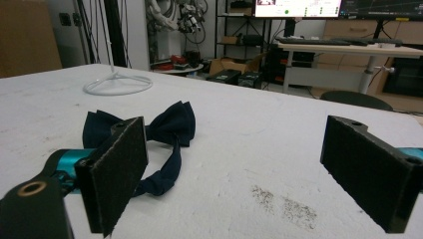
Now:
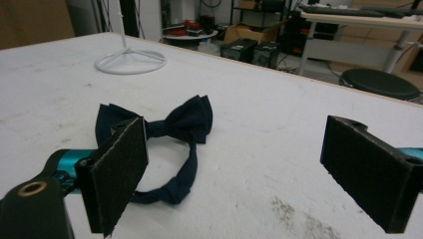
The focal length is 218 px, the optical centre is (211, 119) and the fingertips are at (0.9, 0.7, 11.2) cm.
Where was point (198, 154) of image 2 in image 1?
[182, 154]
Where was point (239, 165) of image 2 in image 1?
[222, 162]
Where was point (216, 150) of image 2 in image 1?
[200, 151]
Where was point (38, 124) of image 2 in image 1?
[25, 138]
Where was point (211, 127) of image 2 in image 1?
[195, 133]
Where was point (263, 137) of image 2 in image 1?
[244, 140]
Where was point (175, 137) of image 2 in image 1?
[159, 141]
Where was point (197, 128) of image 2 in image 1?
[180, 133]
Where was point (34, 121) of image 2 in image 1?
[21, 136]
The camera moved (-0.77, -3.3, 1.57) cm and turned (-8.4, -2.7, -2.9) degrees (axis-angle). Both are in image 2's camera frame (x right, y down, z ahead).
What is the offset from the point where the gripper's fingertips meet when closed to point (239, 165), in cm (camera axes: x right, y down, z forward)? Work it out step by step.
Same point in image 1: (222, 162)
Lens distortion: small
Without the rotation = (222, 162) rotated by (8.4, 2.7, 2.9) degrees = (231, 130)
Shift in y = 130 − 165 = -35 px
Pixels from centre = 130 − 119 = 11 px
Depth = (focal length × move down − pixels from centre × move ahead) / shift = (218 × (-3.3) − 11 × 1.57) / (-35) = (-719.4 − 17.27) / (-35) = -736.67 / (-35) = 21.0 cm
Right of the camera = (x − centre x) × depth / focal length = (239 − 211) × 21.0 / 218 = 2.7 cm
Down from the camera = (y − centre y) × depth / focal length = (165 − 119) × 21.0 / 218 = 4.4 cm
From the fingertips = (right, down, depth) − fingertips = (2.7, 4.4, 21.0) − (0.9, 0.7, 11.2) = (1.8, 3.7, 9.8) cm
Between the fingers? no
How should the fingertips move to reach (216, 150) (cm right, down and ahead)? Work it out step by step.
Same point in image 1: (200, 151)
Lens distortion: small
Without the rotation = (200, 151) rotated by (8.4, 2.7, 2.9) degrees = (210, 118)
Shift in y = 118 − 150 = -32 px
Pixels from centre = 118 − 119 = -1 px
Depth = (focal length × move down − pixels from centre × move ahead) / shift = (218 × (-3.3) − (-1) × 1.57) / (-32) = (-719.4 − (-1.57)) / (-32) = -717.83 / (-32) = 22.4 cm
Right of the camera = (x − centre x) × depth / focal length = (216 − 211) × 22.4 / 218 = 0.5 cm
Down from the camera = (y − centre y) × depth / focal length = (150 − 119) × 22.4 / 218 = 3.2 cm
From the fingertips = (right, down, depth) − fingertips = (0.5, 3.2, 22.4) − (0.9, 0.7, 11.2) = (-0.4, 2.5, 11.2) cm
Between the fingers? no
